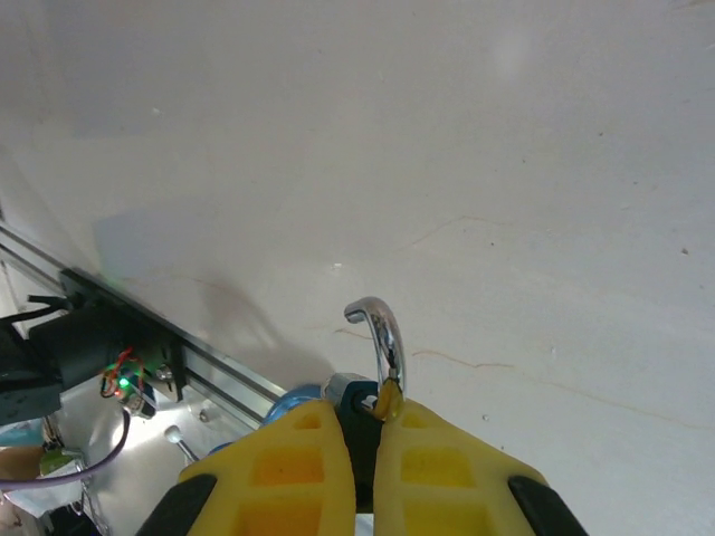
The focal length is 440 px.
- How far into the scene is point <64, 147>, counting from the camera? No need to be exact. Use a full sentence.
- From the viewpoint of this photo, point <64, 147> is 38 centimetres away.
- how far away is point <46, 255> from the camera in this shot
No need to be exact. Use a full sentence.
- In this image, the depth of point <46, 255> is roughly 50 centimetres.
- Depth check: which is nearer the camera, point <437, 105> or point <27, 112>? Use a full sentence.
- Out of point <437, 105> and point <27, 112>, closest to the camera is point <437, 105>.
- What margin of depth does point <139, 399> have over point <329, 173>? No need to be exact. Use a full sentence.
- The difference in camera distance, point <139, 399> minus point <329, 173>, is 20 centimetres.
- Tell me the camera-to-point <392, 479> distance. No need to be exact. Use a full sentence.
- Measured from the camera, point <392, 479> is 7 centimetres away.
